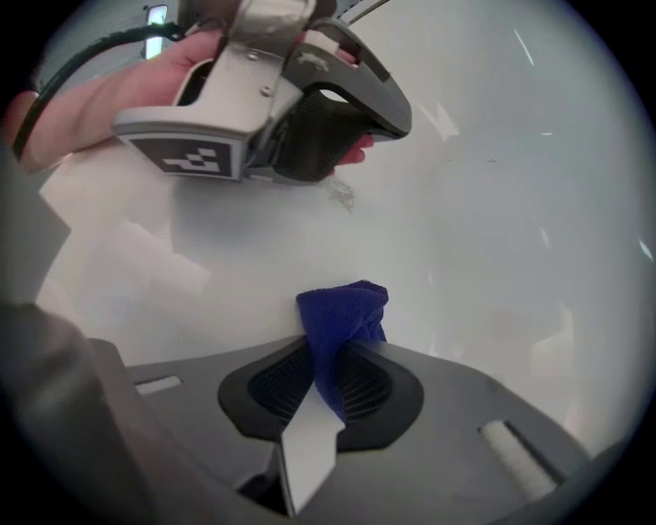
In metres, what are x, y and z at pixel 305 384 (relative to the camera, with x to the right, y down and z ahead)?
(-0.016, 0.086, 0.091)

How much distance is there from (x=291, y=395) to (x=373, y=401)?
4.9 cm

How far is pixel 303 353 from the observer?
89mm

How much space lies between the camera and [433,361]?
0.058m

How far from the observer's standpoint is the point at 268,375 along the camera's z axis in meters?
0.060

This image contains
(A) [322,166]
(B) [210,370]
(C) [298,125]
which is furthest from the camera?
(A) [322,166]

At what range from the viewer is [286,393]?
0.071 metres

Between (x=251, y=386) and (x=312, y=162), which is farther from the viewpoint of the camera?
(x=312, y=162)

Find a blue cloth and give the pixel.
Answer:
(343, 307)

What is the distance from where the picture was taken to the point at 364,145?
10.6 centimetres

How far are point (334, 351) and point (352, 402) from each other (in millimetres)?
37

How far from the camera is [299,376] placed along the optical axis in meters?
0.084

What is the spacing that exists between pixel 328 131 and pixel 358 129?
0.023 meters

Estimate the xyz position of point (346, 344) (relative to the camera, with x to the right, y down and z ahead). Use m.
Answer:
(0.012, 0.053, 0.091)

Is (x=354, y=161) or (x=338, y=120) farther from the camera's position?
(x=354, y=161)

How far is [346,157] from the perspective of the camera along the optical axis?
0.360 ft

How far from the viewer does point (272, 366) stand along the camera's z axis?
0.207 feet
